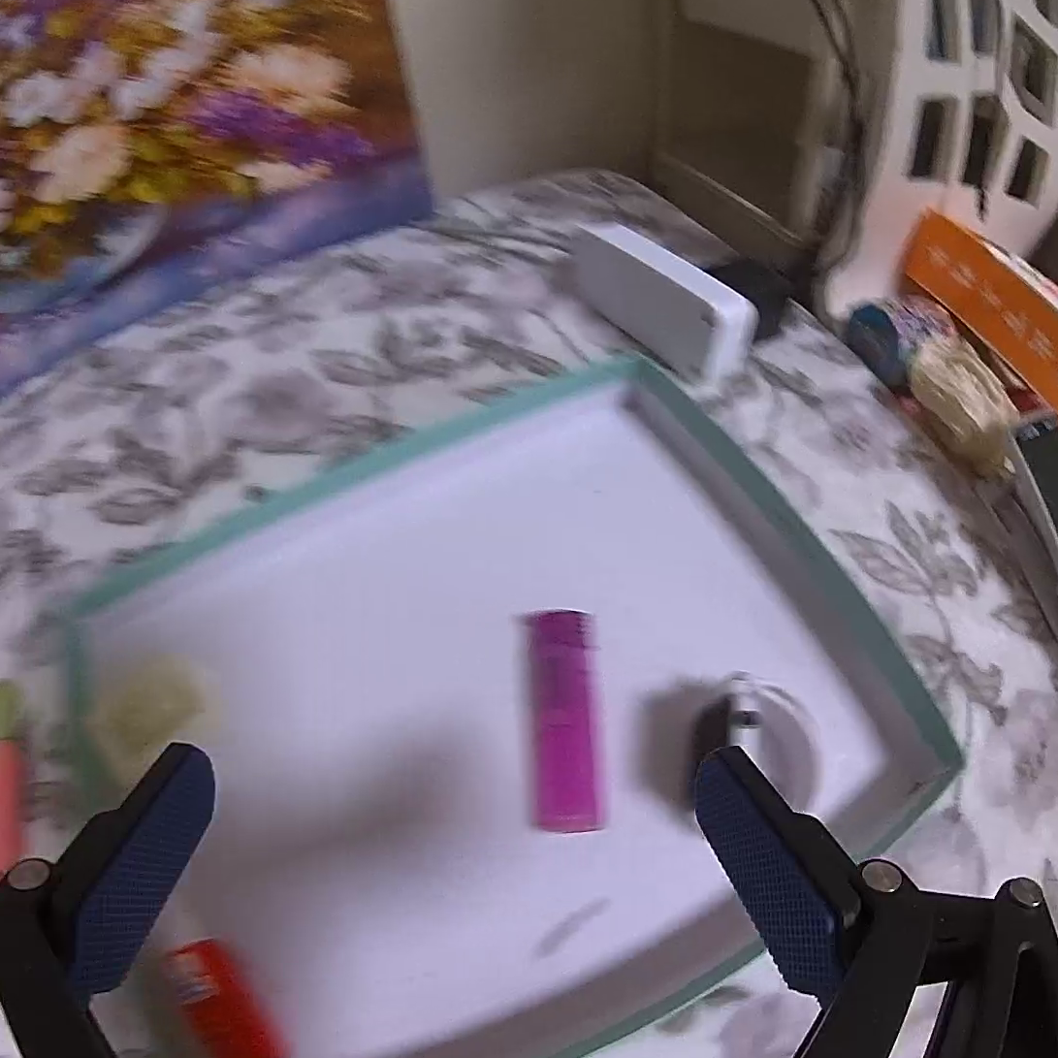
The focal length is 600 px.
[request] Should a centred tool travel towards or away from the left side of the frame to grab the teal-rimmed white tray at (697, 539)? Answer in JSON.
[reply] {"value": "away from"}
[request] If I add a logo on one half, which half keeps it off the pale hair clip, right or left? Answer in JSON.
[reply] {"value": "right"}
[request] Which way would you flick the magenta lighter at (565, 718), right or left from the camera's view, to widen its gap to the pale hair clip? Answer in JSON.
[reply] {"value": "right"}
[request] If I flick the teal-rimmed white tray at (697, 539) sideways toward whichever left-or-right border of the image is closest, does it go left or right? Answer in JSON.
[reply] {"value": "right"}
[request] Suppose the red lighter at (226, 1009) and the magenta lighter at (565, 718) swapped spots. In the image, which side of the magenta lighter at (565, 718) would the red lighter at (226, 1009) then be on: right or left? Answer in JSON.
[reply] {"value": "right"}
